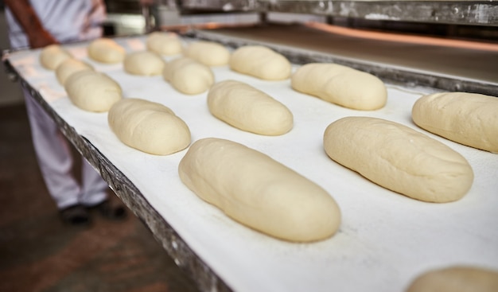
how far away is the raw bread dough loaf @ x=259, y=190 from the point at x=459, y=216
10.9in

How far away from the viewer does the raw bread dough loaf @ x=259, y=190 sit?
32.7in

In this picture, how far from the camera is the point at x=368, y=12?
46.8in

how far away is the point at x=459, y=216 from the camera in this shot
32.9in

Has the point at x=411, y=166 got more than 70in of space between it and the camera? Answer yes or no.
no

